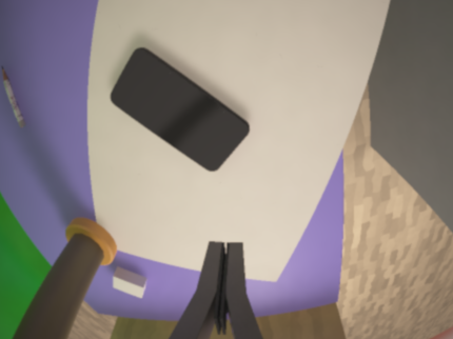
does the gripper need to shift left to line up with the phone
yes
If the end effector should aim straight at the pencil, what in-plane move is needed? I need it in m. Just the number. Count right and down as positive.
(-0.302, -0.064)
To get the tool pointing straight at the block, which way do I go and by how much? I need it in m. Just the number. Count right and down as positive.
(-0.184, 0.245)
